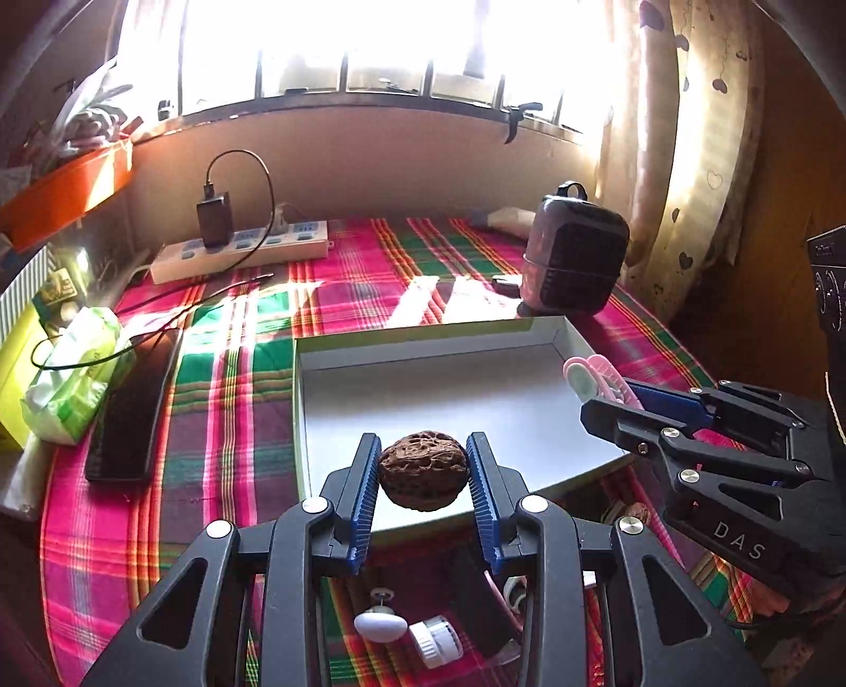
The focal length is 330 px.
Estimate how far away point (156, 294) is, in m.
0.307
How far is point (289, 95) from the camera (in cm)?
35.0
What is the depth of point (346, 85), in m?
0.371
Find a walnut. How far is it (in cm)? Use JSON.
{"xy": [424, 471], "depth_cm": 9.8}
